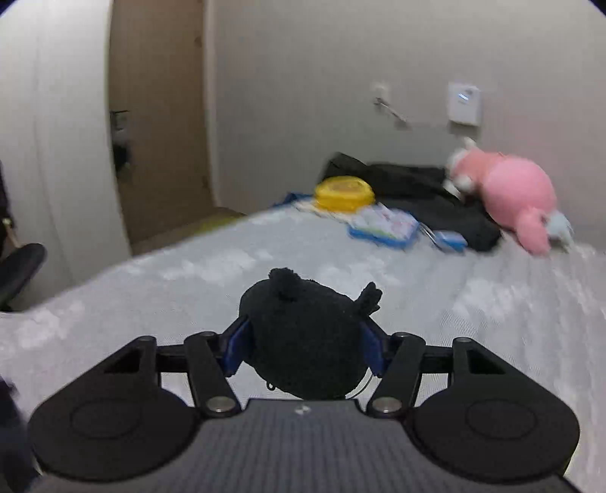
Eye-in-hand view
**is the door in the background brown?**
Yes, it's brown.

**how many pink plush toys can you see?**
There is one pink plush toy.

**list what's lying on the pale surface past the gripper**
A small dark round item with two nubs, a yellow container, blue-and-white packets, a black bundle of fabric and a pink stuffed toy.

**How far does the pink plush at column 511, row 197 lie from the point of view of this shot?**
~620 millimetres

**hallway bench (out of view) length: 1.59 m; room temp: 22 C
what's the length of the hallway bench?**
1.59 m

